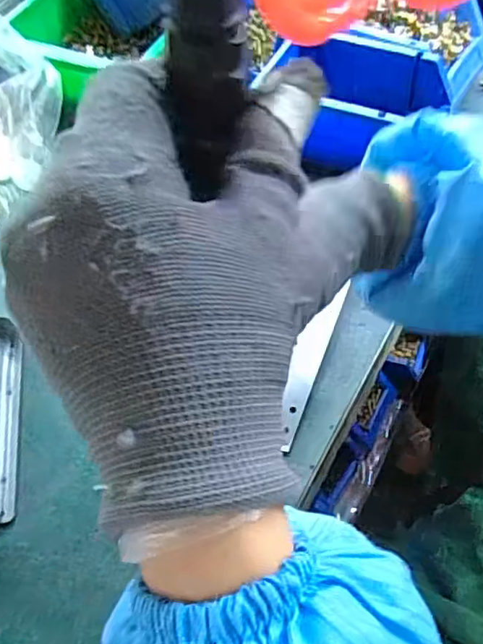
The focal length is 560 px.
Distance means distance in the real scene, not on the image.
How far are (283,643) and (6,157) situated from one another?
548 mm

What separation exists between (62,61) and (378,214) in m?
0.40

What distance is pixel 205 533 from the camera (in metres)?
0.13

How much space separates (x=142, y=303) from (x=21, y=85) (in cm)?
48.8

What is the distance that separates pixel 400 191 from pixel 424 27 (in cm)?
37.7

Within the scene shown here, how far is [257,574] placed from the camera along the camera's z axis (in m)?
0.13

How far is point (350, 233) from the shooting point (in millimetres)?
276

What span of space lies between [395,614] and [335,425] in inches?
10.13

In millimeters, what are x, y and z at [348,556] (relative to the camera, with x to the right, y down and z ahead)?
(34, 74, 163)

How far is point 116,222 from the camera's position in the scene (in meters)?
0.14

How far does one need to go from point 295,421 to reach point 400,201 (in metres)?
0.18

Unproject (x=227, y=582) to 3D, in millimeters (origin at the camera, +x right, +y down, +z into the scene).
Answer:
(-3, 66, 131)

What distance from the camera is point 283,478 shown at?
145 mm

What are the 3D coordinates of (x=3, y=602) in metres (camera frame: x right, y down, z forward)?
(-0.158, 0.188, 0.351)

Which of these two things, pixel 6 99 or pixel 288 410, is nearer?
pixel 288 410

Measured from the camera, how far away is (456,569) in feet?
1.51

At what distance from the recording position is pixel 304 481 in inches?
14.89

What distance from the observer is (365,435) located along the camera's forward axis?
30.70 inches

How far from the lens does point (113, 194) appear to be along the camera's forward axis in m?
0.14
